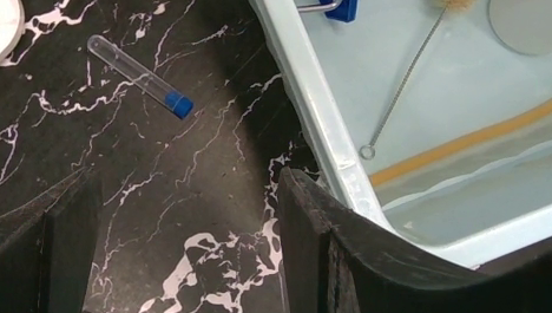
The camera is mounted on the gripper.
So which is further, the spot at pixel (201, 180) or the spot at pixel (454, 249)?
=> spot at pixel (201, 180)
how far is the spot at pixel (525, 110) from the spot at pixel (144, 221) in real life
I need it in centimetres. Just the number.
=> 26.8
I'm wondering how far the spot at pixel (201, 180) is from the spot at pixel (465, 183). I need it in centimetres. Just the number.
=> 16.0
